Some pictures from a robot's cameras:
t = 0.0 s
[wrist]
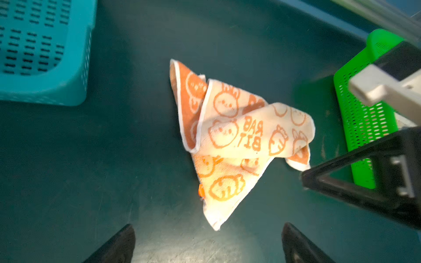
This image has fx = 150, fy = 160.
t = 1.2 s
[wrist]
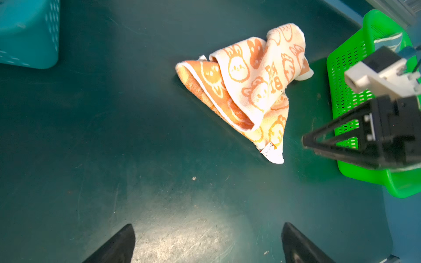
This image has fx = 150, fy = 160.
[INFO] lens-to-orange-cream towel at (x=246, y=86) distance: 24.4 cm.
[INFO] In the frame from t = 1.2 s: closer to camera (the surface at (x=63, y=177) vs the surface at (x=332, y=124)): The surface at (x=63, y=177).
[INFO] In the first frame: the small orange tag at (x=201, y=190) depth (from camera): 21.9 cm.
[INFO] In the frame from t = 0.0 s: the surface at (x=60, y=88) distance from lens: 12.1 cm.
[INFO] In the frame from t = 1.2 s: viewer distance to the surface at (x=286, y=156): 30.0 cm.
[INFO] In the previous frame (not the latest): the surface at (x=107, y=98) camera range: 21.0 cm.
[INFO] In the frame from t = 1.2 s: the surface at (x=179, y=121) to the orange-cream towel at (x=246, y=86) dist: 12.2 cm.
